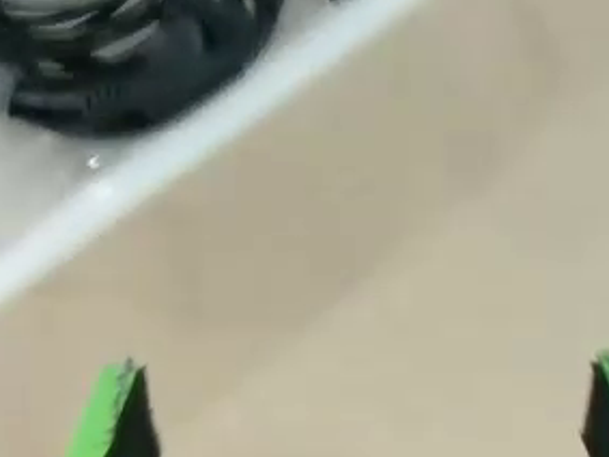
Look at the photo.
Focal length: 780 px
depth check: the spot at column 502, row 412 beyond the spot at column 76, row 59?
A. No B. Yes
B
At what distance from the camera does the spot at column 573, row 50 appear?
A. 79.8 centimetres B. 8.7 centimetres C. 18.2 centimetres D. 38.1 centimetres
D
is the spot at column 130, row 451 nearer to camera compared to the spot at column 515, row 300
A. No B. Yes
B
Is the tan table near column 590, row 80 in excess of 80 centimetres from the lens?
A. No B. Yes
A
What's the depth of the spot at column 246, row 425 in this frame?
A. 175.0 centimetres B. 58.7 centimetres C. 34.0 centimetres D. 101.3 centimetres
C
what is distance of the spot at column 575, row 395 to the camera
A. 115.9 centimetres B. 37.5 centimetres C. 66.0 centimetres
B
